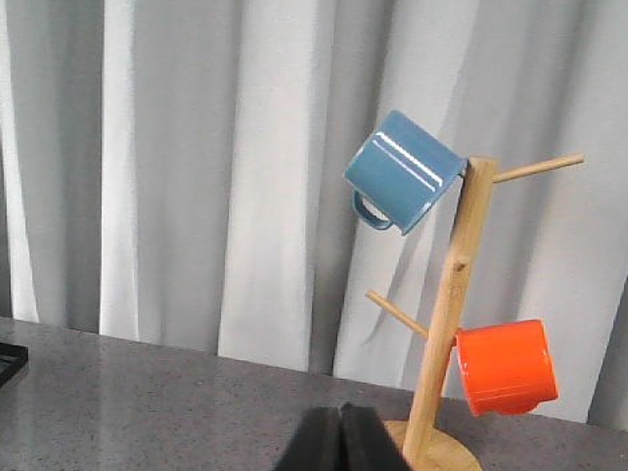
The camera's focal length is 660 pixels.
Prompt: What's the actual width across the cup at (402, 167)?
Response: 6.6 centimetres

